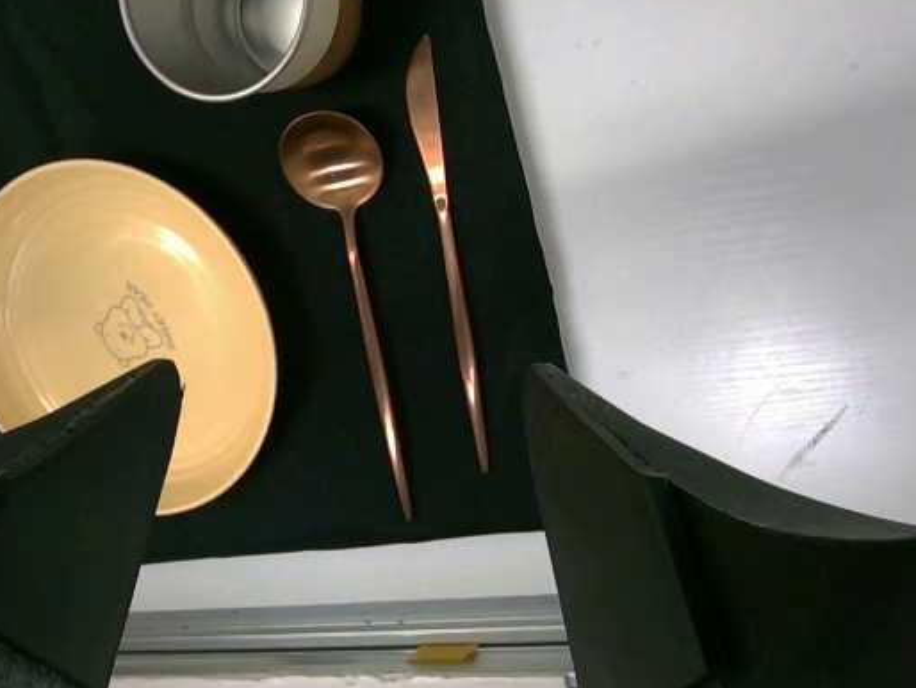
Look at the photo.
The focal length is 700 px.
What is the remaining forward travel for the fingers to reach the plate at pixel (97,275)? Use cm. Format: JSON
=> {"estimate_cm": 17.5}
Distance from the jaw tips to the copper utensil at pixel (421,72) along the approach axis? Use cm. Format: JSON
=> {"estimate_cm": 19.8}
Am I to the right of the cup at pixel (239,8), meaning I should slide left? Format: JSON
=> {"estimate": true}
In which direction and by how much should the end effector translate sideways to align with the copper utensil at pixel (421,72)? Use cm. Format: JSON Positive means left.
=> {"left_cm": -2.5}
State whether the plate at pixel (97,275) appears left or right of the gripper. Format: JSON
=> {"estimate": "left"}
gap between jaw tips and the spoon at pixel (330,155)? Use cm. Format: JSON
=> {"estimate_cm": 19.4}
